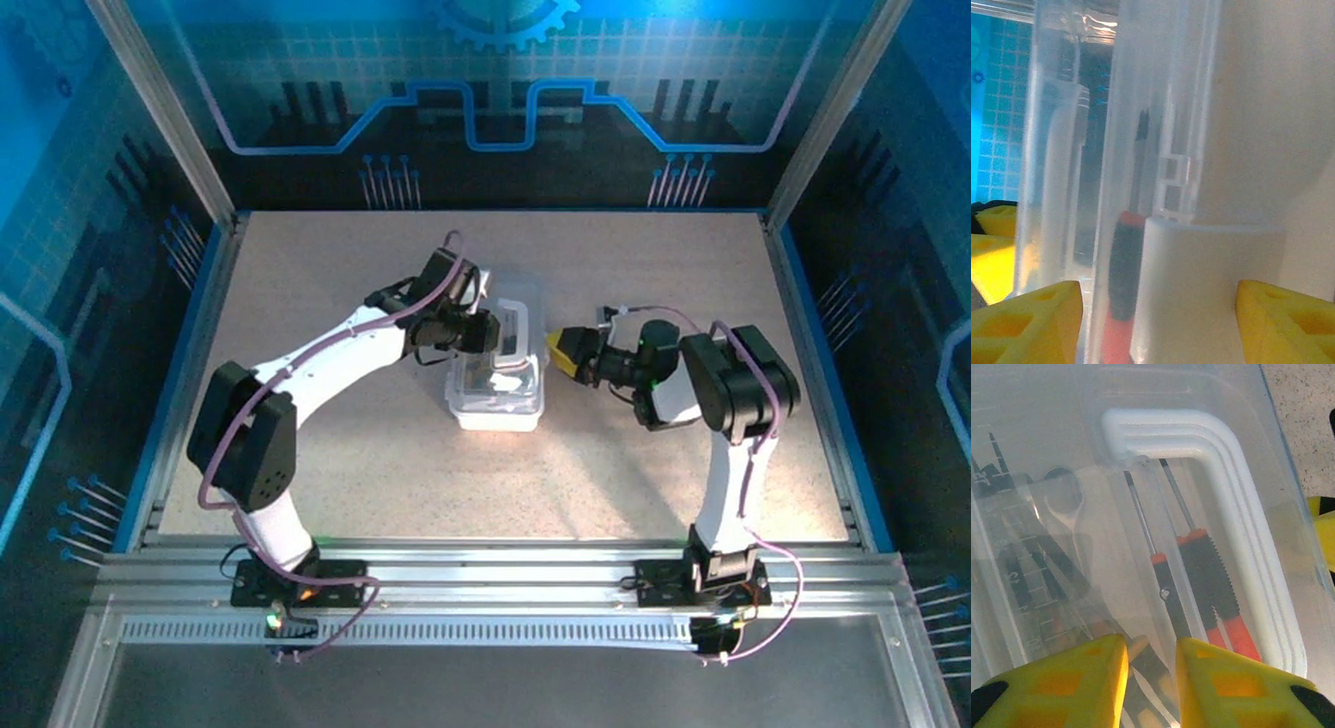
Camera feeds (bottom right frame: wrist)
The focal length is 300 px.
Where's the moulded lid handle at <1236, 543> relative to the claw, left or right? right
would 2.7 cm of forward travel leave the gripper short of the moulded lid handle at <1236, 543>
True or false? true
